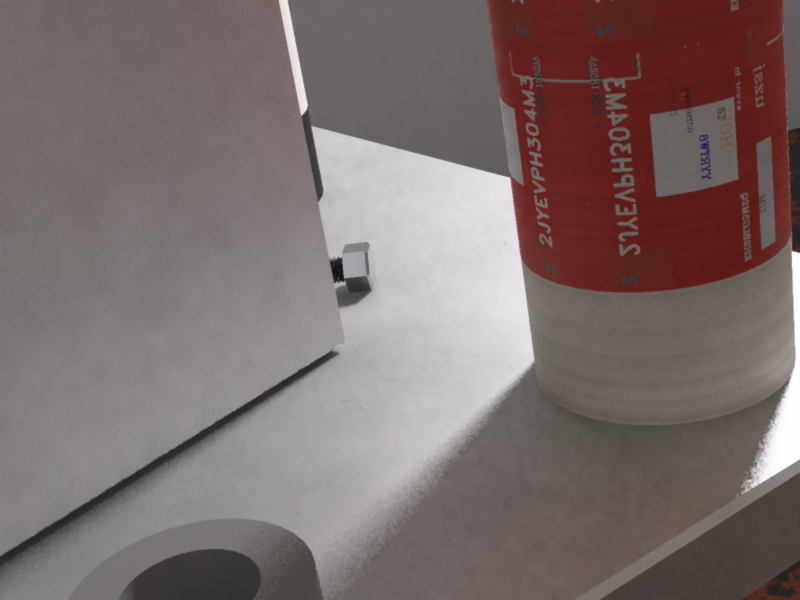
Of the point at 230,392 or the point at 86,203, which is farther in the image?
the point at 230,392

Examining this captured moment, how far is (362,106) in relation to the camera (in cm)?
299.4

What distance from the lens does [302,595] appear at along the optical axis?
271 millimetres

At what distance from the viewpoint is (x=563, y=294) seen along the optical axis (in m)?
0.346

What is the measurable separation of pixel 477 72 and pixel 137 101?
2778mm

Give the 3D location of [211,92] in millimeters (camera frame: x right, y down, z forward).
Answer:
(-54, -59, 364)

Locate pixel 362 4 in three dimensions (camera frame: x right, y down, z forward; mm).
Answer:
(-86, -674, 2914)

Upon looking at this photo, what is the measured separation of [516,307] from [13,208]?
178 millimetres

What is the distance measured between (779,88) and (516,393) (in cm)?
11.5

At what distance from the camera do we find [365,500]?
337mm

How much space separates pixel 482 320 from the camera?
16.82 inches

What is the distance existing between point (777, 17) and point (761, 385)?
3.89 inches

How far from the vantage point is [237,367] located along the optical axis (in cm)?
38.8

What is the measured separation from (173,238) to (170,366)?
0.122 feet

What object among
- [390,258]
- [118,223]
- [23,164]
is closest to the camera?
[23,164]

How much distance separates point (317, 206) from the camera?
403 mm

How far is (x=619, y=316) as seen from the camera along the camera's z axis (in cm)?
33.8

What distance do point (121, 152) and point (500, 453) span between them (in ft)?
0.430

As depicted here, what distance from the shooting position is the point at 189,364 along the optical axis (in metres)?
0.374

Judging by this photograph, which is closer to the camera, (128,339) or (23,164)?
(23,164)

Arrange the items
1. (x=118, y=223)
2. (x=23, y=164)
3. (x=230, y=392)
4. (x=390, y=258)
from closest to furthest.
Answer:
(x=23, y=164) < (x=118, y=223) < (x=230, y=392) < (x=390, y=258)

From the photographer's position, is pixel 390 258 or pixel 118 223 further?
pixel 390 258

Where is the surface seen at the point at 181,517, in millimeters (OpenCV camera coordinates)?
(-59, 59, 343)
